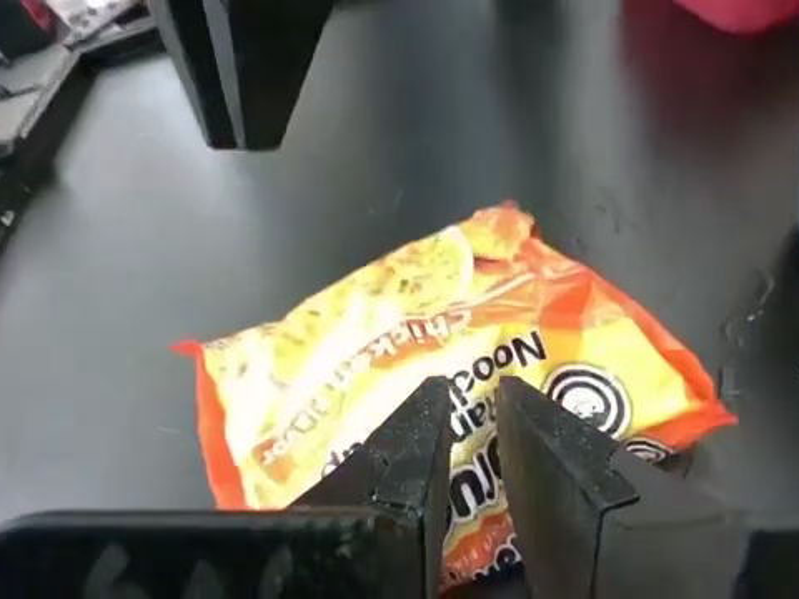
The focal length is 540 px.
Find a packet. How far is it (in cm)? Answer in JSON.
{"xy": [473, 308], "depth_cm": 15.3}
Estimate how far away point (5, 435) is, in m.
0.232
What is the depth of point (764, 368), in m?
0.158
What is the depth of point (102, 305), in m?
0.264
